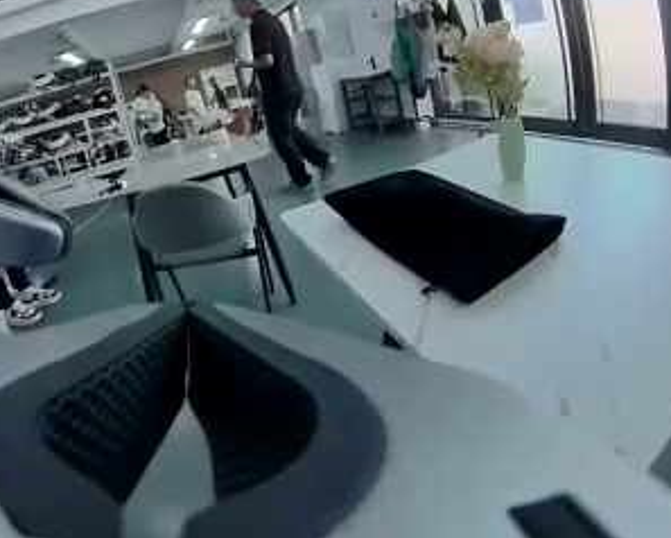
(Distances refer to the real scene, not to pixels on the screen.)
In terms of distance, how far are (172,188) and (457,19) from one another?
133.03 inches

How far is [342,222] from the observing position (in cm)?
68.9

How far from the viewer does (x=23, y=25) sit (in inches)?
75.77

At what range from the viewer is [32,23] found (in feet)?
6.459

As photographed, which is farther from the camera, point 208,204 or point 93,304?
point 93,304

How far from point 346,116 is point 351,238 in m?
4.392

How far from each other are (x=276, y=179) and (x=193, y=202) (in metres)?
2.434

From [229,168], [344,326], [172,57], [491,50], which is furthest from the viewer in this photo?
[172,57]

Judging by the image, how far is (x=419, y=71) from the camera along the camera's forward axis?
3386 millimetres

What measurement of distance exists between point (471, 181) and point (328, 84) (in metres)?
4.253

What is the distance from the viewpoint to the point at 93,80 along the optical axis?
9.255 feet

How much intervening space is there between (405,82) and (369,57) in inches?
31.34

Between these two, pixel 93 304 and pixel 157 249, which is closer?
pixel 157 249

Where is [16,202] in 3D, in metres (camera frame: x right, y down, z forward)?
(-0.169, -0.023, 0.132)

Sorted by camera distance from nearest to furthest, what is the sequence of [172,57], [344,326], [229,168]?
[229,168]
[344,326]
[172,57]

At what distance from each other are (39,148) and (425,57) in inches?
186.06

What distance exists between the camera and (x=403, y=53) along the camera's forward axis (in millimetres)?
3331

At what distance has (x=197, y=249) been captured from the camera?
121.1cm

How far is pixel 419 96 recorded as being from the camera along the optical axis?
11.995 ft

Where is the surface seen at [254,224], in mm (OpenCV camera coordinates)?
(-306, -162, 1326)

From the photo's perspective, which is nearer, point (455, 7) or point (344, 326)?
point (344, 326)

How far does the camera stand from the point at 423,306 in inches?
18.61

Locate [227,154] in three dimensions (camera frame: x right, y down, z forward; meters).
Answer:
(-0.493, -0.523, 1.512)
